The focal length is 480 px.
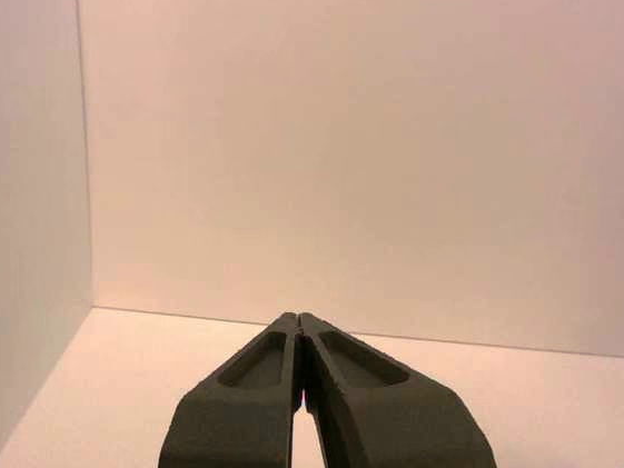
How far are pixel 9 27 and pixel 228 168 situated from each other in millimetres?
308

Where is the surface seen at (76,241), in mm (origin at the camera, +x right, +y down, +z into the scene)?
(-330, 11, 646)

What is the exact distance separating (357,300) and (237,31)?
430mm

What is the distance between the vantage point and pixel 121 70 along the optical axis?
607mm

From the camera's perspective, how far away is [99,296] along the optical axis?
73.9cm

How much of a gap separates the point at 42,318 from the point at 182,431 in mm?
593

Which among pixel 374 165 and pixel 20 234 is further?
pixel 374 165

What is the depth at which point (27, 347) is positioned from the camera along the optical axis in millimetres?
535

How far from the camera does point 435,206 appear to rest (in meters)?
0.714

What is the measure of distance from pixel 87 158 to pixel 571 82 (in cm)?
65.1

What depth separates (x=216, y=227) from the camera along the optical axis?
70.4 cm

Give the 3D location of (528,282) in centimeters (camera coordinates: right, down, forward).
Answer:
(33.4, 7.7, 77.8)

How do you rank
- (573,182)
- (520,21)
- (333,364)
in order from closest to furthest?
(333,364)
(520,21)
(573,182)

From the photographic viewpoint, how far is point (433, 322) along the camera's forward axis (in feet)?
2.622

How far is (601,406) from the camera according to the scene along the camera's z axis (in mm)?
729

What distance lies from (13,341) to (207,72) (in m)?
0.399

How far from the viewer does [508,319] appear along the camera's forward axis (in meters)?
0.805

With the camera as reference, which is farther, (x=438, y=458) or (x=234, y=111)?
(x=234, y=111)

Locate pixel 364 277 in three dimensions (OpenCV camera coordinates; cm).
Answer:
(7.9, 6.8, 75.6)

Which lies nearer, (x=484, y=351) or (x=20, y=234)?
(x=20, y=234)

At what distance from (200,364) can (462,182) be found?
1.479ft

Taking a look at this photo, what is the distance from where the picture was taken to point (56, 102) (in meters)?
0.544

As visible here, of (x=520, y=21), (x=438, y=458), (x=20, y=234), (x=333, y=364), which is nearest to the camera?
(x=438, y=458)
